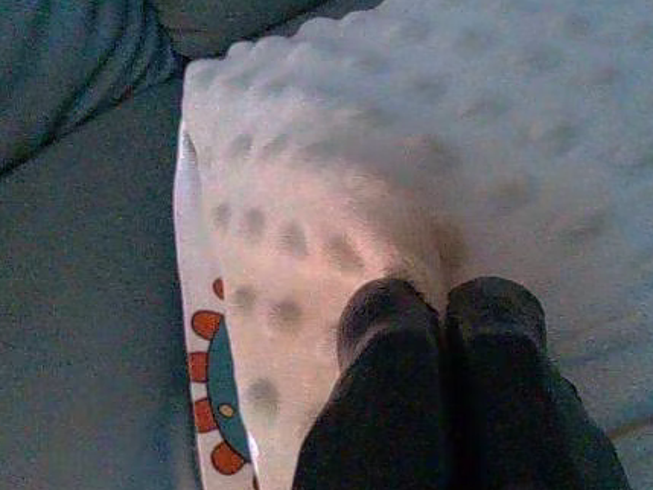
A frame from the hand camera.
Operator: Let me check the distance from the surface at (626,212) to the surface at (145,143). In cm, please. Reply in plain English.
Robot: Straight-line distance, the surface at (626,212) to the surface at (145,143): 32 centimetres.
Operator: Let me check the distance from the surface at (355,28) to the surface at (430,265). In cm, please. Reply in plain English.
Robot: Straight-line distance, the surface at (355,28) to the surface at (430,265): 11 centimetres.
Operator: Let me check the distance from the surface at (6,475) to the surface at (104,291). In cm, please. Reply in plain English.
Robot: Straight-line distance, the surface at (6,475) to the surface at (104,291): 9 centimetres.
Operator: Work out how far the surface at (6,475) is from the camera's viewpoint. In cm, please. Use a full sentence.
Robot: The range from the camera to the surface at (6,475) is 27 centimetres.
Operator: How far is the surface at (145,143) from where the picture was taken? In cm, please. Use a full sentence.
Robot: The surface at (145,143) appears at a camera distance of 38 centimetres.
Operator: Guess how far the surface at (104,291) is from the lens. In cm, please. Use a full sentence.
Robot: In this image, the depth of the surface at (104,291) is roughly 31 centimetres.
